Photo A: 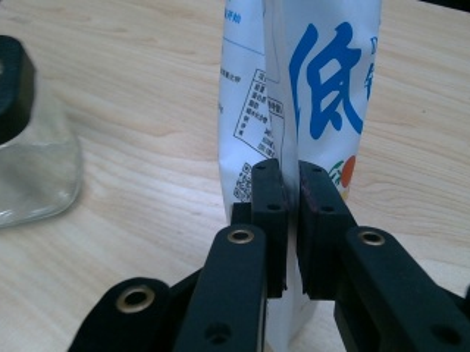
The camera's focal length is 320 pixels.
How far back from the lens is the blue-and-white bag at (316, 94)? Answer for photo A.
10.5 centimetres
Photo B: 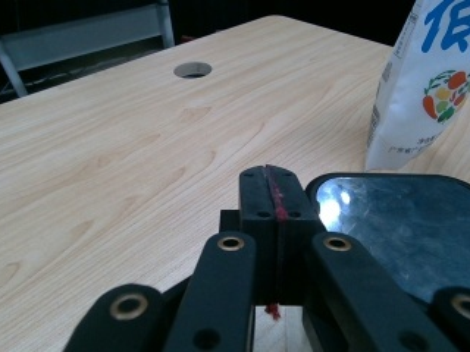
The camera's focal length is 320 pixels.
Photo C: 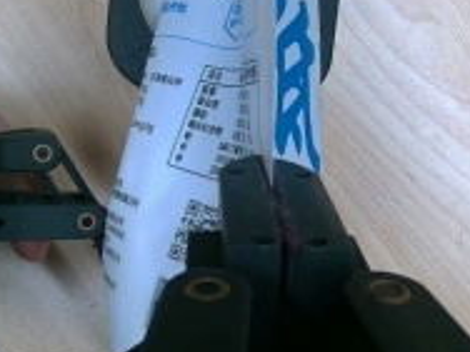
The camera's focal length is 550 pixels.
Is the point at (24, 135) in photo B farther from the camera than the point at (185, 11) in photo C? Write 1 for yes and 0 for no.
1
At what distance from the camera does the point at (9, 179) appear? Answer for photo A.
22.7 centimetres
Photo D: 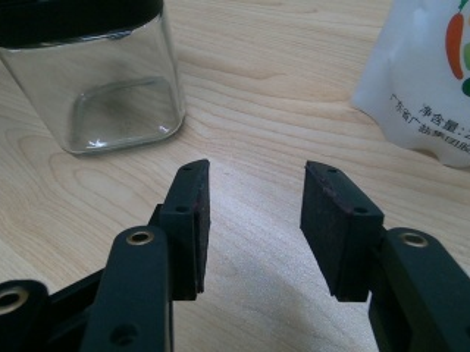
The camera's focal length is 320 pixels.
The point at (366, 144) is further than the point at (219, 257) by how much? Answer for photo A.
17.3 centimetres
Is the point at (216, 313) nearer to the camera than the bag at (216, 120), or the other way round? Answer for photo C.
The point at (216, 313)
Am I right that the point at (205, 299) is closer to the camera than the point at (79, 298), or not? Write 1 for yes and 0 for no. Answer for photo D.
0
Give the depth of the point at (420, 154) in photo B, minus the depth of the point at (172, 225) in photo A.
7.7 centimetres
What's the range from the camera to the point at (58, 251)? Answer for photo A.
19.4 centimetres
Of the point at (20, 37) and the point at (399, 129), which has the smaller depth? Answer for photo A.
The point at (399, 129)
